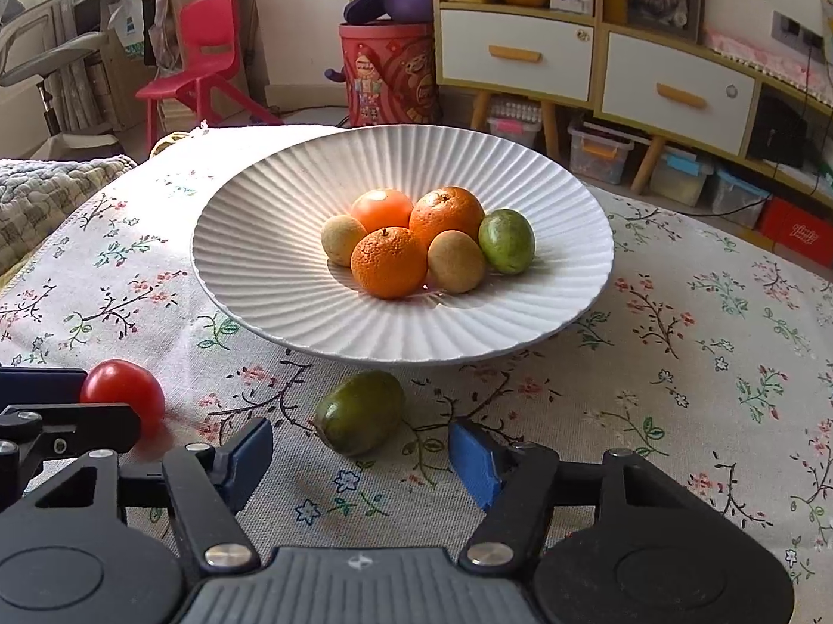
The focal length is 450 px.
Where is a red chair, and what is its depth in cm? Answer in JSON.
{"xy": [210, 61], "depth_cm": 117.5}
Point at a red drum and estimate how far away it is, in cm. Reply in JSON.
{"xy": [389, 75], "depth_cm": 101.8}
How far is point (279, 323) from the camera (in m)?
0.166
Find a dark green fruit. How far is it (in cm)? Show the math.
Pixel: (361, 412)
Edge pixels: (326, 444), (398, 382)
Span in pixels = √((398 − 326)² + (444 − 382)²) = 95 px
Real span ≈ 3.4 cm
Depth = focal length × real span / span in pixels = 450 × 3.4 / 95 = 16.1 cm
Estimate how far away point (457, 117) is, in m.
1.154
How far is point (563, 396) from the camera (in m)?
0.170
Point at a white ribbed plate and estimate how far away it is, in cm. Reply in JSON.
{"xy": [267, 275], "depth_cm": 20.5}
